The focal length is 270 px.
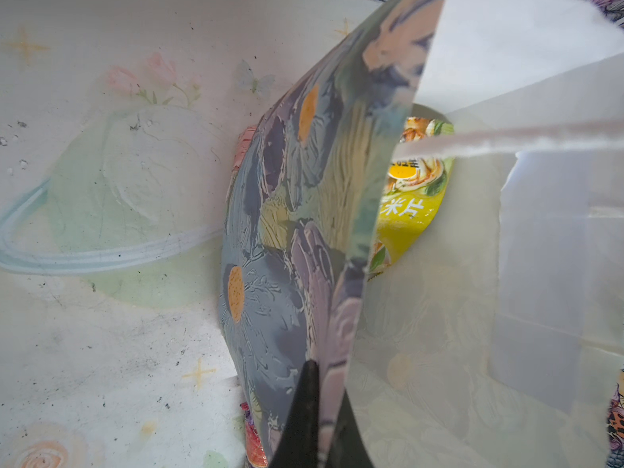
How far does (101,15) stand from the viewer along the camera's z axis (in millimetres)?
248

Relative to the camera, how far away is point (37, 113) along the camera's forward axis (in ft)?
0.778

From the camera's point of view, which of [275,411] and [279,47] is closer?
[275,411]

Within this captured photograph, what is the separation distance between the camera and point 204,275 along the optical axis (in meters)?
0.292

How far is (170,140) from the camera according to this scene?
10.76 inches

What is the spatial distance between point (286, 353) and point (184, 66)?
28.6 cm

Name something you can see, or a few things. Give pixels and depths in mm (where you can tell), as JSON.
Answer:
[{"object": "white cord handle", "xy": [527, 137]}, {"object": "paper bag", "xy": [292, 242], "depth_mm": 107}]

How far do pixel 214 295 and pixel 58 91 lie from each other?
219 millimetres

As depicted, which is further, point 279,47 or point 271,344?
point 279,47

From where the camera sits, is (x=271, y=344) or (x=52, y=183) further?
(x=52, y=183)

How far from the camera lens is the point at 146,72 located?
0.861ft

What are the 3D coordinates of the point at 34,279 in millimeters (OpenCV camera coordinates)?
(-239, 36, 244)

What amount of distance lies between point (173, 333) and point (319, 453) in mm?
271

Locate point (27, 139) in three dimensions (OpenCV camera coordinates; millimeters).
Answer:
(-239, -75, 236)

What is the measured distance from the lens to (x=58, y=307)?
251 millimetres

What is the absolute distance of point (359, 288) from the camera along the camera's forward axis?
6.6cm

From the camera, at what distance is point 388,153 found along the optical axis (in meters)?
0.060

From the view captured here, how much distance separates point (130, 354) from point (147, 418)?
6.6 centimetres
